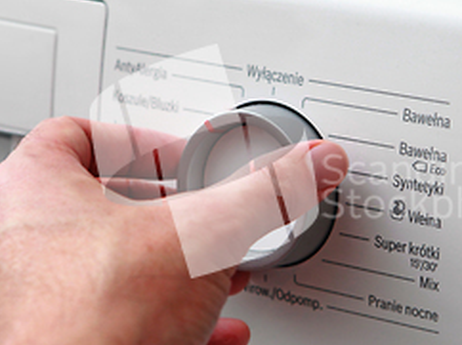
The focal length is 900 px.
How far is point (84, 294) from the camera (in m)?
0.24
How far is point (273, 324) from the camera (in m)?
0.31
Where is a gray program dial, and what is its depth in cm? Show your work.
Location: (237, 153)
Opposite edges: (222, 115), (306, 258)
Apparent size = sqrt((306 - 222)**2 + (258 - 115)**2) = 166 px
True size ~ 5.3 cm
Depth = focal length * true size / apparent size = 900 * 5.3 / 166 = 28.7 cm
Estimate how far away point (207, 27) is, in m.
0.30
